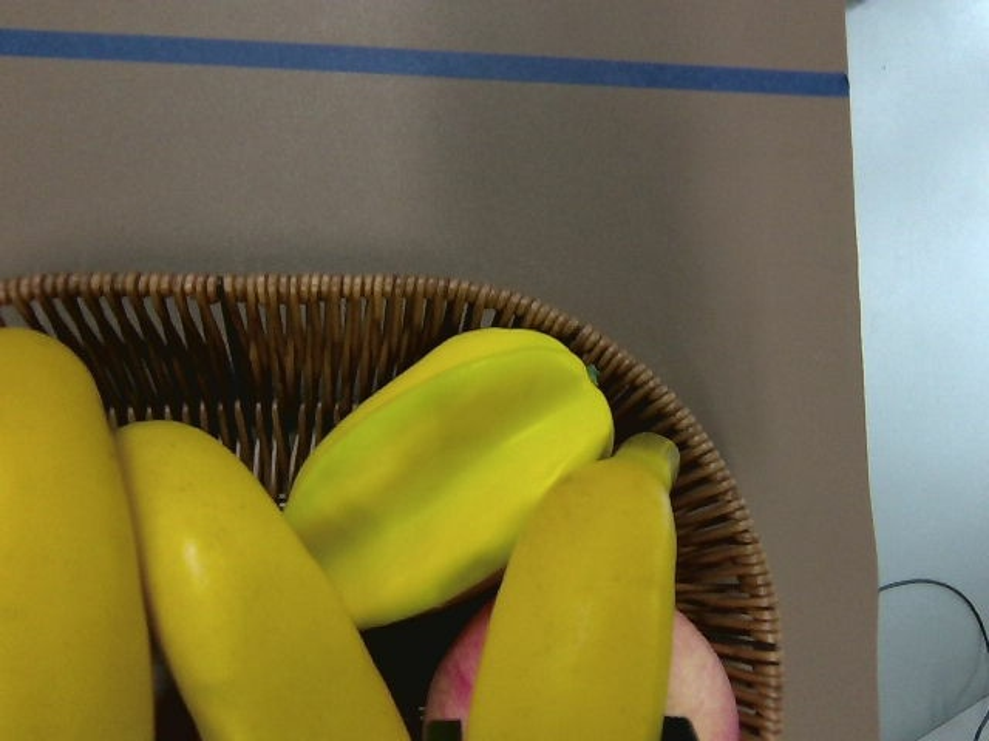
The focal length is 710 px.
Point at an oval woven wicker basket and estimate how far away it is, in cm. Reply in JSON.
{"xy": [255, 358], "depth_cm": 22.5}
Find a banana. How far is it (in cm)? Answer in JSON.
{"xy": [575, 656], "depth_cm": 12.5}
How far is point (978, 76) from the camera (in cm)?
120.1
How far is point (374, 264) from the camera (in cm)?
25.6
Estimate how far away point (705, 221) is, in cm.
26.9
